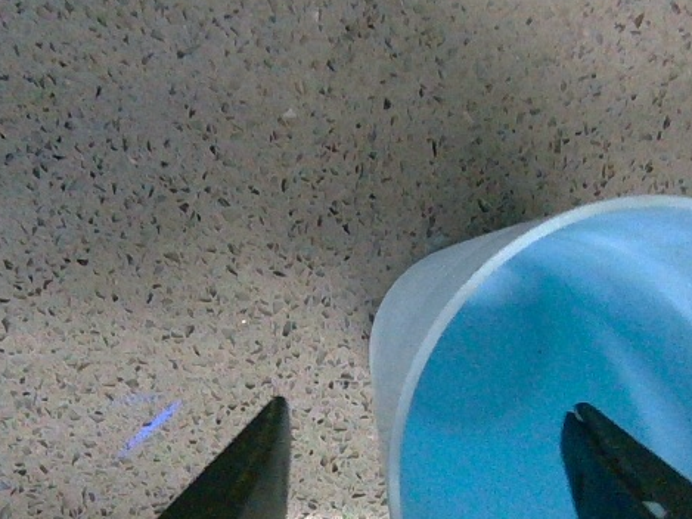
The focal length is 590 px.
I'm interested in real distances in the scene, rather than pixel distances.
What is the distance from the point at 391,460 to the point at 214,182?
99 millimetres

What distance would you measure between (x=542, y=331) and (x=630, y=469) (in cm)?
8.5

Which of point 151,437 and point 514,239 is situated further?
point 151,437

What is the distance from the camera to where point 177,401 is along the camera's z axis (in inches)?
6.15

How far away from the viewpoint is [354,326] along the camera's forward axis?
16.0 centimetres

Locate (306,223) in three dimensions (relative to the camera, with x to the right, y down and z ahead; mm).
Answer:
(-10, -9, 158)

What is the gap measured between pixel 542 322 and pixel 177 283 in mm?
99

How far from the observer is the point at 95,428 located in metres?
0.154

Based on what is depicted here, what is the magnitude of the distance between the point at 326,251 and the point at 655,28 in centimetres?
11.3

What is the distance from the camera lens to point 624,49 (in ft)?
0.543

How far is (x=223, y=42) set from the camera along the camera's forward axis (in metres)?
0.155

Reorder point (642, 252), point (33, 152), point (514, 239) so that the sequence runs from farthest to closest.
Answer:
point (33, 152) → point (642, 252) → point (514, 239)

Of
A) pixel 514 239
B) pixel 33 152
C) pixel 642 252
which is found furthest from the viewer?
pixel 33 152

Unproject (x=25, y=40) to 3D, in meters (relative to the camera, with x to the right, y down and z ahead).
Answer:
(-0.078, -0.053, 0.150)

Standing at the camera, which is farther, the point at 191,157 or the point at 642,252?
the point at 191,157

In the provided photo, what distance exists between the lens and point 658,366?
125mm

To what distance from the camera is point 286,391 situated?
0.522 feet

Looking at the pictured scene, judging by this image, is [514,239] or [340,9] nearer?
[514,239]

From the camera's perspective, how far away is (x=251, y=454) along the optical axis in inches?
3.24

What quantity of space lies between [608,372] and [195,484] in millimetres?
107

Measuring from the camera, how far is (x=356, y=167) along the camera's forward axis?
0.521 feet

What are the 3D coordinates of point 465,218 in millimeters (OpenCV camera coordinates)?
(33, -11, 162)

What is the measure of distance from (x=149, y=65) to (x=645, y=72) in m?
0.135
